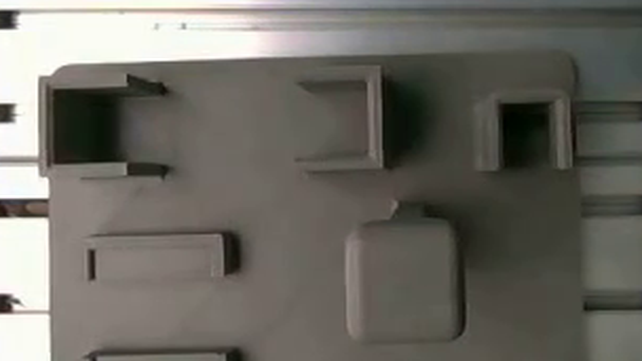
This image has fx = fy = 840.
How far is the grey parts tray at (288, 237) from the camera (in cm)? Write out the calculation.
True span ~ 21.5 cm
Opposite edges: (51, 312), (579, 290)
Span in the image = sqrt((579 - 51)**2 + (312 - 290)**2) = 528 px
Distance = focal length * true span / span in the image = 840 * 21.5 / 528 = 34.2 cm
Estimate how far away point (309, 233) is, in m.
0.34
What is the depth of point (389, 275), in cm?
20.3
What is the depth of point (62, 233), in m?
0.34
